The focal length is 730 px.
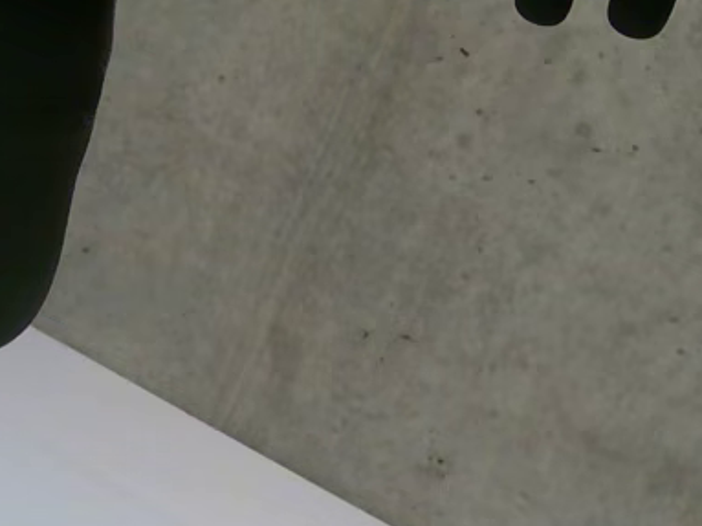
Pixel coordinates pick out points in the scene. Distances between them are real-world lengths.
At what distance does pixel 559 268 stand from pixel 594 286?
0.034m

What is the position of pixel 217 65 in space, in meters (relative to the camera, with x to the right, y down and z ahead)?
(-0.130, -0.194, 0.725)

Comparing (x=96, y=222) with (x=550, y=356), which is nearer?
(x=550, y=356)

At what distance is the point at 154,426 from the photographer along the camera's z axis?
67.9 cm

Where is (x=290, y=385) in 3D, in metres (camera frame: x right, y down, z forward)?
(-0.057, 0.119, 0.705)

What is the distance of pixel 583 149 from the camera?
0.617 meters

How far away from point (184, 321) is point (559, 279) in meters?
0.371

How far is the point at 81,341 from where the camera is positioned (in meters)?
0.776

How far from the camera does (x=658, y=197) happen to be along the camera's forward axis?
1.960 ft

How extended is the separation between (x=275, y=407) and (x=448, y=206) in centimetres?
25.7

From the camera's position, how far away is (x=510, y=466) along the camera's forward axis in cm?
63.9

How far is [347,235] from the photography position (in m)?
0.685

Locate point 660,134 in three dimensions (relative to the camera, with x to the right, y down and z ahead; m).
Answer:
(0.264, -0.109, 0.597)

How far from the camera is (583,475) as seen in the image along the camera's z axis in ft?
2.031

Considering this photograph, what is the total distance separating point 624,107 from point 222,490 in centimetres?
47.2

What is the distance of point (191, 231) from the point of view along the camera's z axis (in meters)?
0.736

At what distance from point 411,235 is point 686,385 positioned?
0.274m

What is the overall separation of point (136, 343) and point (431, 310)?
310 millimetres

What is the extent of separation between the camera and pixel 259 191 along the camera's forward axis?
712 mm

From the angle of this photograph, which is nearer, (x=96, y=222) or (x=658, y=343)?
(x=658, y=343)
